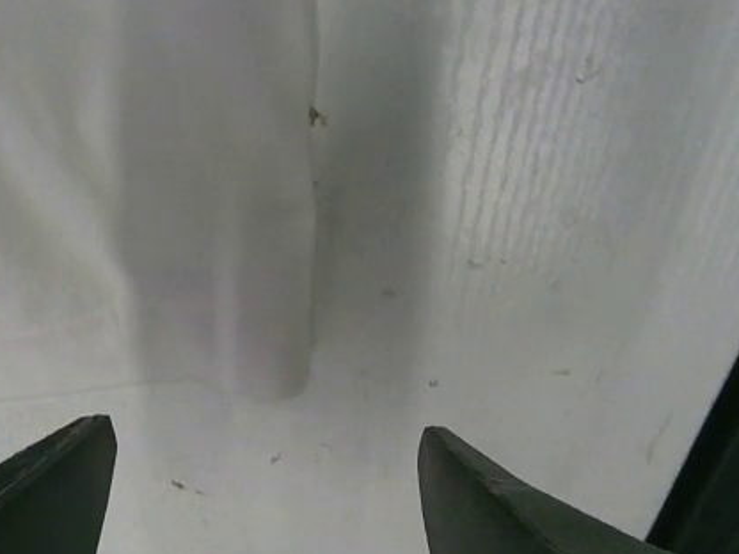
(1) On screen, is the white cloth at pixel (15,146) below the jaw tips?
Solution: nope
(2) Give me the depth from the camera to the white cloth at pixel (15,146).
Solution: 15.9 cm
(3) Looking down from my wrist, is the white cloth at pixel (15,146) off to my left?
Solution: yep
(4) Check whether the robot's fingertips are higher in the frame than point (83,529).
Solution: yep
